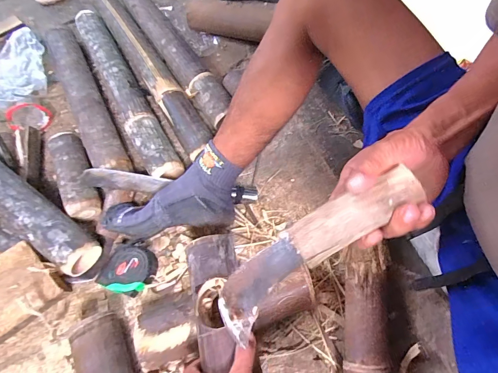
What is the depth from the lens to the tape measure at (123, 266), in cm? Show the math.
Opposite edges: (144, 244), (115, 293)
Physical size across the view ≈ 9.8 cm
Size in the image = sqrt((144 - 115)^2 + (293 - 244)^2) = 57 px
Focal length ≈ 320 px
Depth = focal length * physical size / size in the image = 320 * 9.8 / 57 = 55.0 cm
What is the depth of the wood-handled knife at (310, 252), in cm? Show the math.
Opposite edges: (222, 322), (410, 171)
Physical size across the view ≈ 21.7 cm
Size in the image = sqrt((410 - 222)^2 + (322 - 171)^2) = 241 px
Depth = focal length * physical size / size in the image = 320 * 21.7 / 241 = 28.8 cm
